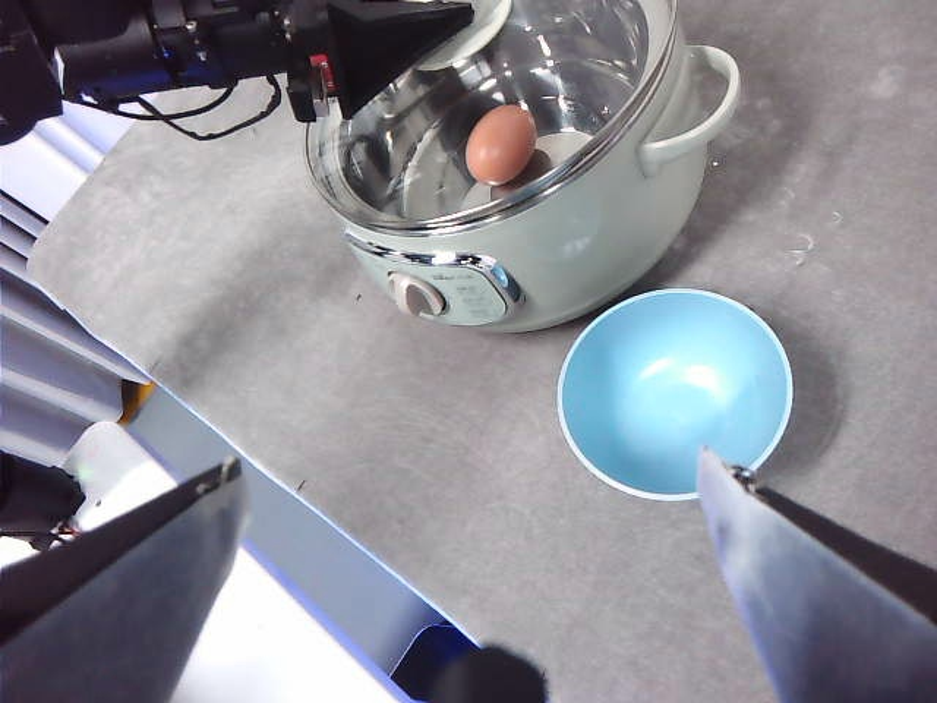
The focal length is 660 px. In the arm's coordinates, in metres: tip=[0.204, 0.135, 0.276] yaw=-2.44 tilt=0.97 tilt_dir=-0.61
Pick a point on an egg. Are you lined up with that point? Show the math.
Egg: at (501, 144)
Spot straight below the gripper: (649, 651)
Error right in the image: about -0.048 m
Error up in the image: about 0.298 m
Image right, in the arm's axes = (cos(yaw), sin(yaw)) = (cos(-2.44), sin(-2.44)) = (-0.764, -0.645)
Image up, in the arm's axes = (-sin(yaw), cos(yaw)) = (0.645, -0.764)
Move = error right * image right + error up * image up = -0.048 * (-0.764, -0.645) + 0.298 * (0.645, -0.764) = (0.229, -0.197) m
Target = tip + move = (0.204, 0.135) + (0.229, -0.197) = (0.433, -0.062) m
Length of the move = sqrt(0.229^2 + (-0.197)^2) = 0.302 m
Lined up (within 0.02 m)? 0.302 >= 0.02, so no
